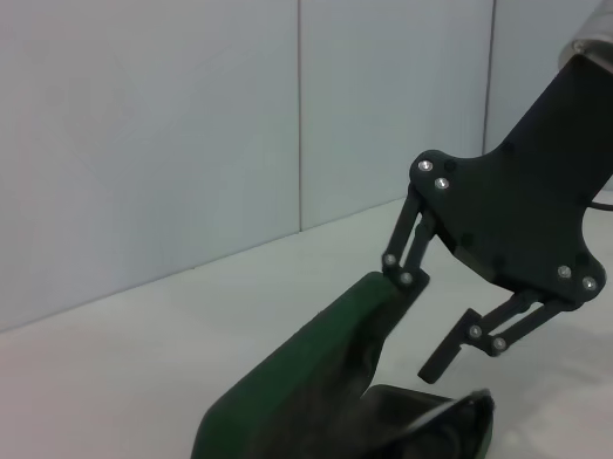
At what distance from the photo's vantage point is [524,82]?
902 millimetres

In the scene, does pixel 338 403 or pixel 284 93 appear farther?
pixel 284 93

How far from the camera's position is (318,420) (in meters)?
0.290

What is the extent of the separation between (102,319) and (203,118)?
17.2cm

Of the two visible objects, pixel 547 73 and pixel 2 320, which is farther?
pixel 547 73

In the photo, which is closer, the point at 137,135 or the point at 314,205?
the point at 137,135

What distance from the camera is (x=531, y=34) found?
884 mm

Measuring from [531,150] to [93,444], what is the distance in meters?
0.247

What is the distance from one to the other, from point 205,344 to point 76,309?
0.111 meters

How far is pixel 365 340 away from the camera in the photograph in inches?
12.34

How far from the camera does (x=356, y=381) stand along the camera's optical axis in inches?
12.92

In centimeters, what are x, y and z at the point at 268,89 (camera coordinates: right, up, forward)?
(-3.2, 11.8, 60.8)

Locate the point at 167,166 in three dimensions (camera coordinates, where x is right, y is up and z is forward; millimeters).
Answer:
(-104, 47, 540)

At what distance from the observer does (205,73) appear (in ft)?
1.807

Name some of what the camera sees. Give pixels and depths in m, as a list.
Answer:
- pale wall [134,117]: 0.508 m

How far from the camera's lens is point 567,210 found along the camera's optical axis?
11.89 inches

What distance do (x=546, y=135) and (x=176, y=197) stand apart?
321 mm

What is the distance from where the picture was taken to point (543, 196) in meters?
0.304
